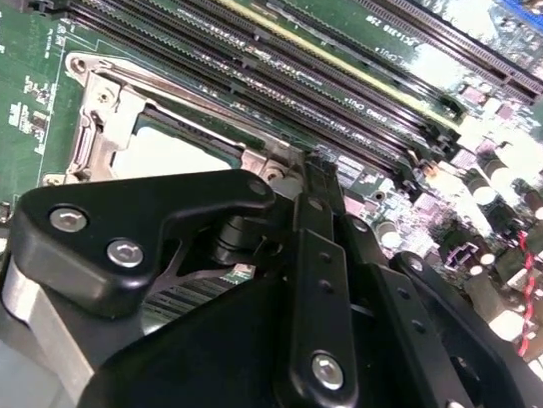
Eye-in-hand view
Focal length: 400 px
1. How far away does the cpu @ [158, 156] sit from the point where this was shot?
15.3cm.
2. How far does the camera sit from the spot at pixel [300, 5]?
12.7cm.
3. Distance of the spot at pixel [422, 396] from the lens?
6.7cm.
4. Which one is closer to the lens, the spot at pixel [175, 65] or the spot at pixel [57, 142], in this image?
The spot at pixel [175, 65].
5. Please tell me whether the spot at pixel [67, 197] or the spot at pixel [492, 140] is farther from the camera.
The spot at pixel [492, 140].
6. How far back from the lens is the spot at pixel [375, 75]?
13.7cm.
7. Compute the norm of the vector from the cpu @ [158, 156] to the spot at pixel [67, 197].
7.5cm.
